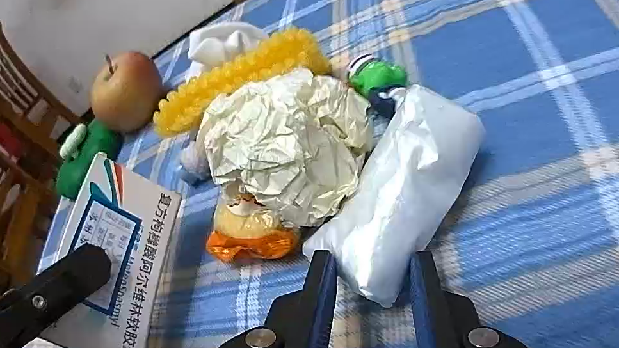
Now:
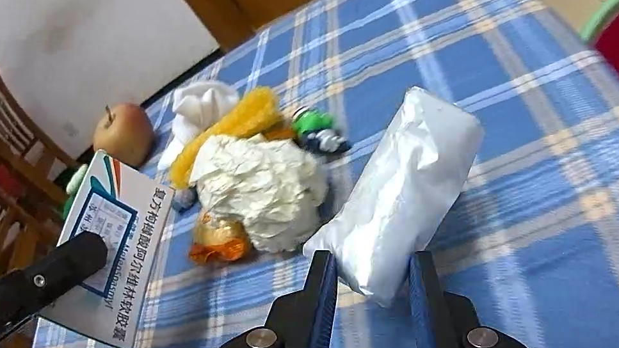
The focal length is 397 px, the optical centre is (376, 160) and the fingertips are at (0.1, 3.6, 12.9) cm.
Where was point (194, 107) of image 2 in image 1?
[216, 52]
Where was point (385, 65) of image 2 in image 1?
[462, 12]
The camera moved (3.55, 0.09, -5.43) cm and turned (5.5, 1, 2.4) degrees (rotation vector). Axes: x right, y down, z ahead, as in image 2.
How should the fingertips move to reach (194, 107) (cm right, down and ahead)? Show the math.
In image 1: (216, 52)
Lens distortion: too large to triangulate
Depth by eye ≈ 27.0 cm
Right of the camera ≈ -13.5 cm
Down from the camera ≈ -4.0 cm
From the fingertips = (right, down, depth) − fingertips = (-13.5, -4.0, 27.0) − (0.1, 3.6, 12.9) = (-13.6, -7.6, 14.1) cm
Between the fingers? no
